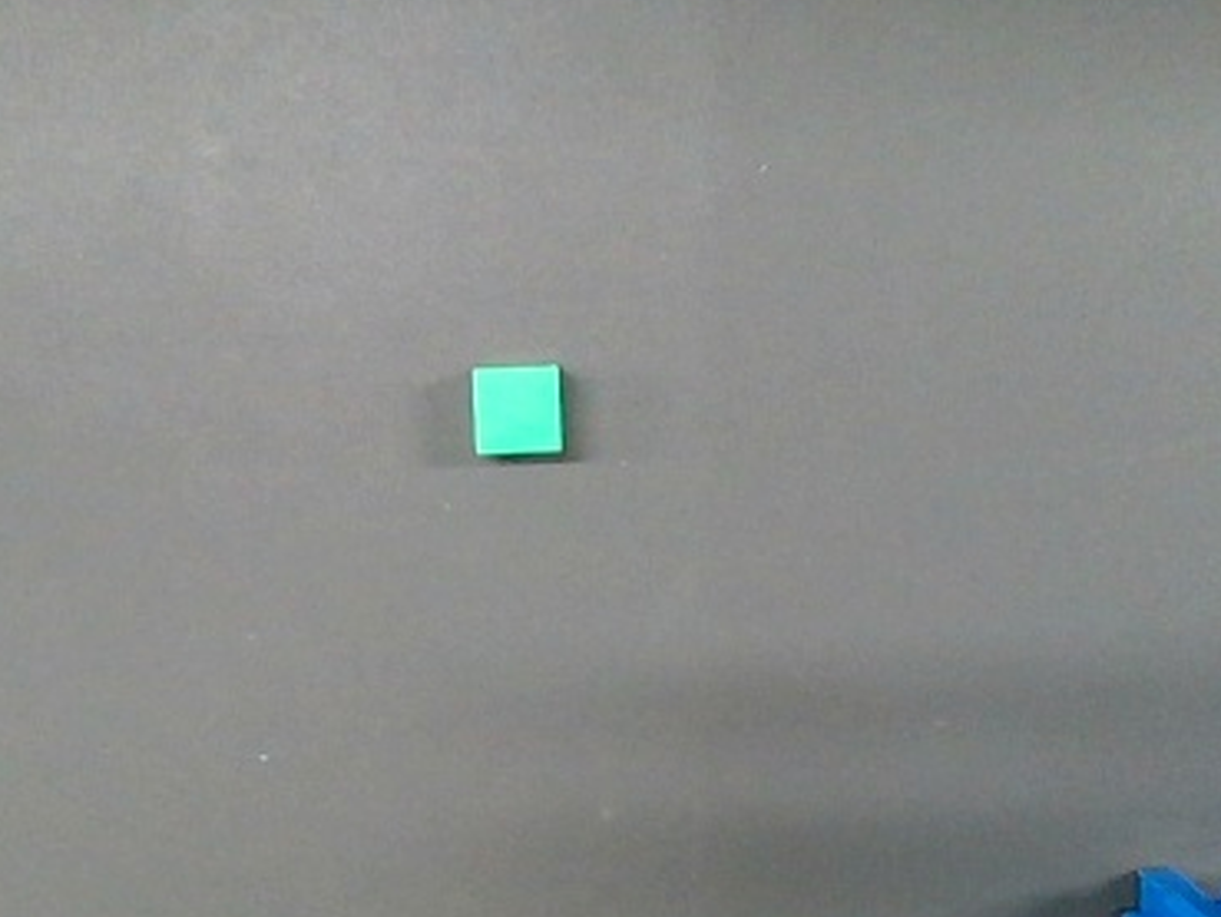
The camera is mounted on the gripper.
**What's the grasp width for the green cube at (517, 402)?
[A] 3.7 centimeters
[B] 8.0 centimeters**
[A] 3.7 centimeters

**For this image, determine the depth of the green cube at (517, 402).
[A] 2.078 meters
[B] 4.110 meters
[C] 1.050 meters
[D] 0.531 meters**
[D] 0.531 meters

